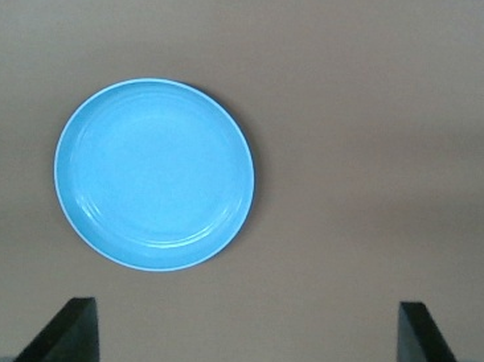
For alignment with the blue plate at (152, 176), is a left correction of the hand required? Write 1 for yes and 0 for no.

1

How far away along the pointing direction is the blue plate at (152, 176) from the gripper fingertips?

about 14.3 in

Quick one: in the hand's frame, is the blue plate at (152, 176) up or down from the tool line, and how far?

down by 1.3 in

